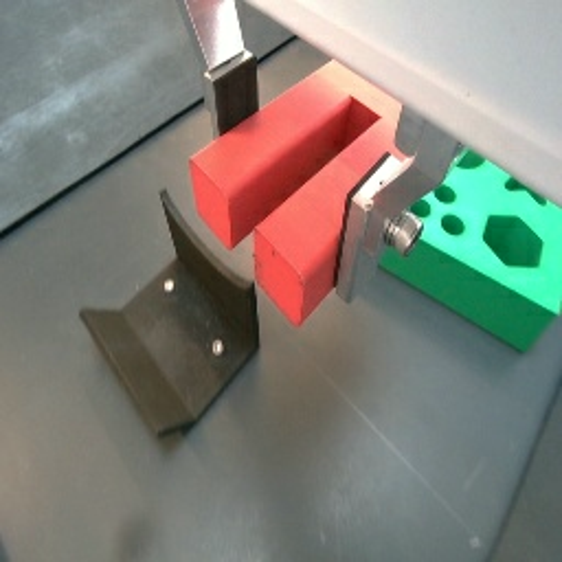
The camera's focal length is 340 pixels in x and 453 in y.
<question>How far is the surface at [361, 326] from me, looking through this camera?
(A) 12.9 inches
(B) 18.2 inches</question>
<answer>(A) 12.9 inches</answer>
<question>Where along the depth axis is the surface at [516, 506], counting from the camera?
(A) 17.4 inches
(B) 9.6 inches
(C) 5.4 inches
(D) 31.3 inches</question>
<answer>(B) 9.6 inches</answer>
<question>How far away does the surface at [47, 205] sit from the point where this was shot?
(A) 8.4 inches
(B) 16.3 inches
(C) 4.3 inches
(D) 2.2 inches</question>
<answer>(B) 16.3 inches</answer>
